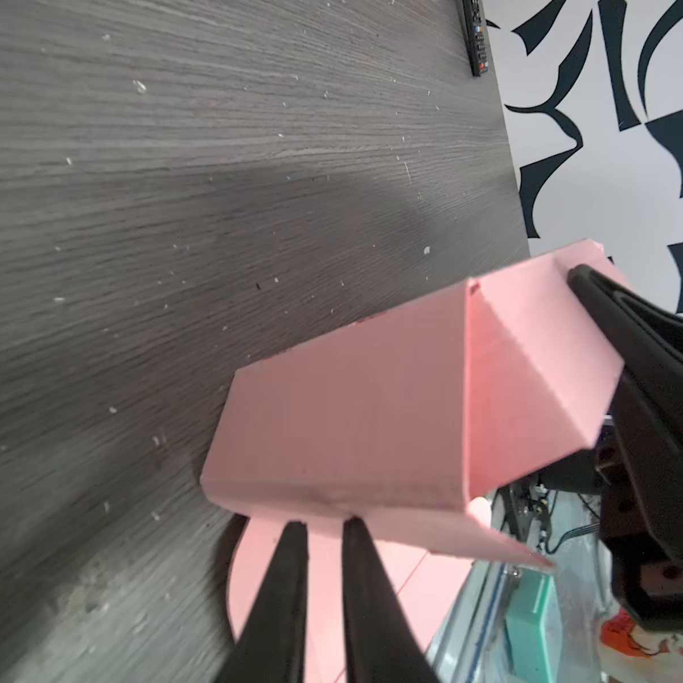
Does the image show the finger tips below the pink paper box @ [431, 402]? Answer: Yes.
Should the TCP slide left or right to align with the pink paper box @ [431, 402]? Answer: Looks like right.
